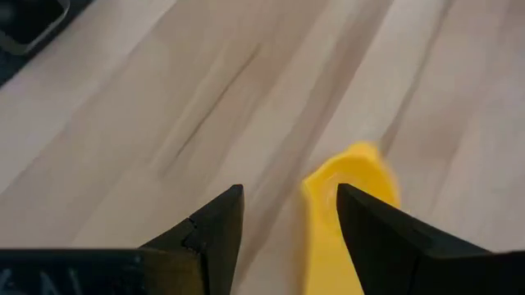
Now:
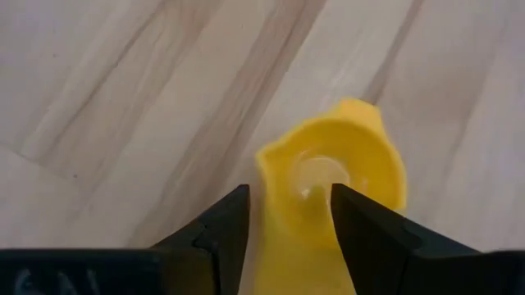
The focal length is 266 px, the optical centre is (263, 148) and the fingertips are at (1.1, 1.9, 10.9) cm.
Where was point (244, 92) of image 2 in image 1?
[301, 132]
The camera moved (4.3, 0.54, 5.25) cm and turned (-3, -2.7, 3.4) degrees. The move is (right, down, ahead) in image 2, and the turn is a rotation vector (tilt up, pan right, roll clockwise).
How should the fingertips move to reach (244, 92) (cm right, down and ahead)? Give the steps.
Match in image 1: (301, 132)
Lens distortion: small
With the camera's turn undone = (301, 132) rotated by (3, 2.7, -3.4) degrees = (313, 115)
Disparity in x = 313 − 244 = 69 px
Pixels from centre = 313 − 263 = 50 px
Depth = (focal length × move right − pixels from centre × move ahead) ÷ disparity = (266 × 4.3 − 50 × 5.25) ÷ 69 = (1143.8 − 262.5) ÷ 69 = 881.3 ÷ 69 = 12.8 cm
Right of the camera = (x − centre x) × depth ÷ focal length = (244 − 263) × 12.8 ÷ 266 = -0.9 cm
Down from the camera = (y − centre y) × depth ÷ focal length = (92 − 148) × 12.8 ÷ 266 = -2.7 cm
Offset = (right, down, depth) − fingertips = (-0.9, -2.7, 12.8) − (1.1, 1.9, 10.9) = (-2.0, -4.6, 1.9) cm
If I closed now, would that point be between the fingertips? no
